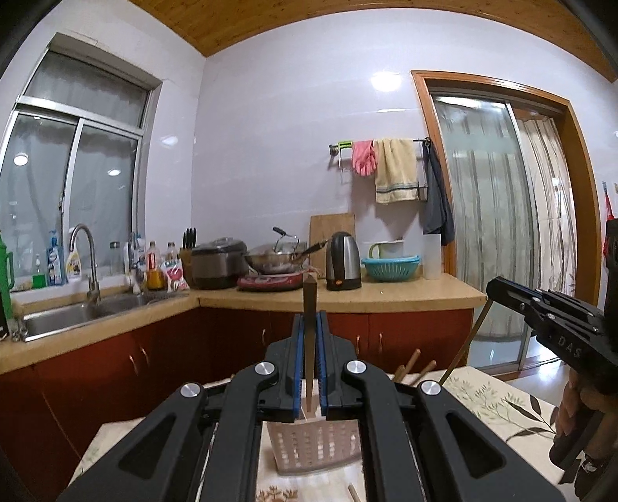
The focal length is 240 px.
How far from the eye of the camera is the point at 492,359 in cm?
126.6

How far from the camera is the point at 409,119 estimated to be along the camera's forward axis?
1.195m

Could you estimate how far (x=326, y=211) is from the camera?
1.365 meters

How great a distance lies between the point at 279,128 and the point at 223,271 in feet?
3.233

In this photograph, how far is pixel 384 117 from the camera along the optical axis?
1239 mm

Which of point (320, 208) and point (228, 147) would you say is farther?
point (228, 147)

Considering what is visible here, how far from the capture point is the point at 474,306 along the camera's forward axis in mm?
636

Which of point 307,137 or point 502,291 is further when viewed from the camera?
point 307,137

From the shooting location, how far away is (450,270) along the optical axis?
113.4cm

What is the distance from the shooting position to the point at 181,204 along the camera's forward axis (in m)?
1.568

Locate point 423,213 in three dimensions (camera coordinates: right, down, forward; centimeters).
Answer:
(62.8, -20.8, 120.3)

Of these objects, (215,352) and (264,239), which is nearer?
(215,352)

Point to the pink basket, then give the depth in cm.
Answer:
(315, 448), 27.8 cm

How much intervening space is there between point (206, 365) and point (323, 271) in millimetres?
776

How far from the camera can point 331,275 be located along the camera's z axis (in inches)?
37.48

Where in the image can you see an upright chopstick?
[309, 306]

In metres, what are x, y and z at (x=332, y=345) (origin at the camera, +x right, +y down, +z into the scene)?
(0.010, 0.038, 0.092)

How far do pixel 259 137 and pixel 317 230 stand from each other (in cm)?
77.0

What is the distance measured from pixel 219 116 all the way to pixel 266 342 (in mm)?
1674
